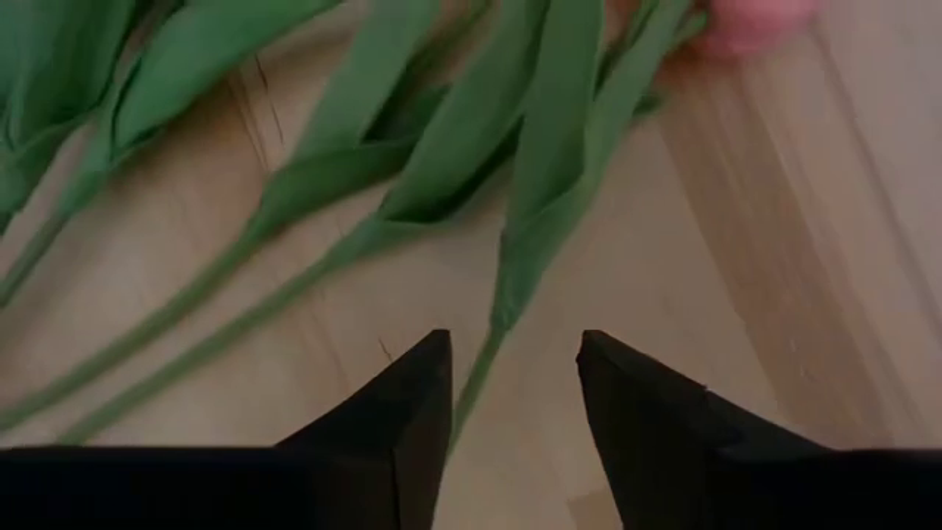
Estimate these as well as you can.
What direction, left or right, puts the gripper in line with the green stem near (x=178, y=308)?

It's left for the green stem near (x=178, y=308).

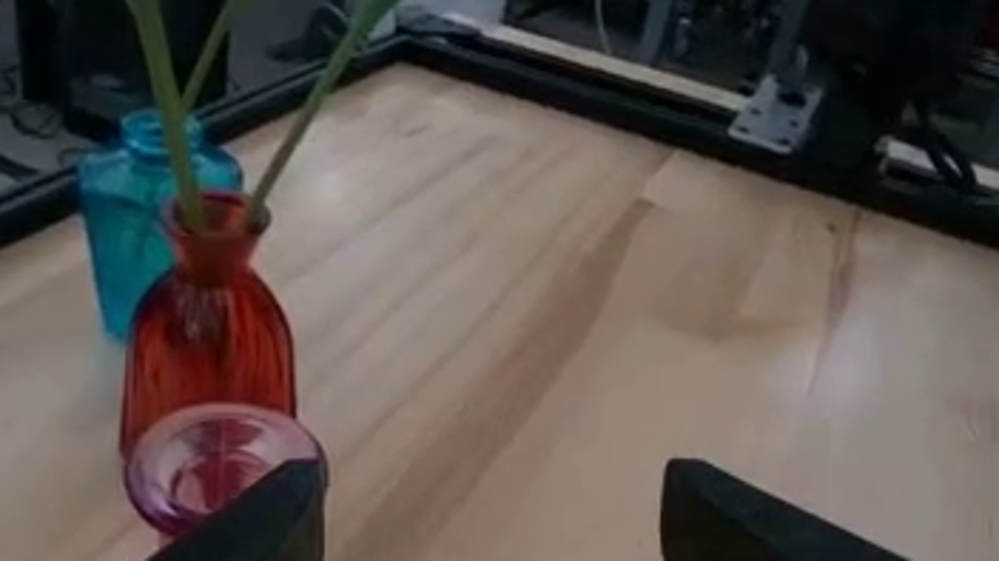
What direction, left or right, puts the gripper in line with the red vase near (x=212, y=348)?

It's left for the red vase near (x=212, y=348).

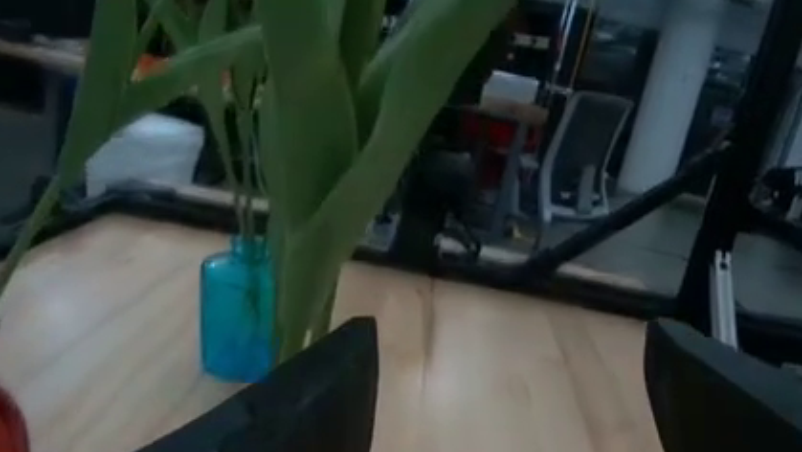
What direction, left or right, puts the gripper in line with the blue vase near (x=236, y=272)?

It's left for the blue vase near (x=236, y=272).

